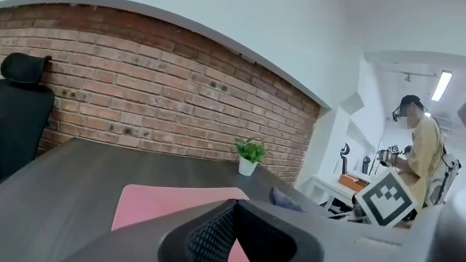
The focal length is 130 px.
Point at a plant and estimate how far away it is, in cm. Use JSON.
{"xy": [252, 151], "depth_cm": 75.1}
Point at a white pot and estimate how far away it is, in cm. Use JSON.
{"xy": [246, 167], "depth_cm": 74.0}
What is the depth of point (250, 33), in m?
0.615
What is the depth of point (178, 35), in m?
0.582
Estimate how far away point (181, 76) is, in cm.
65.1
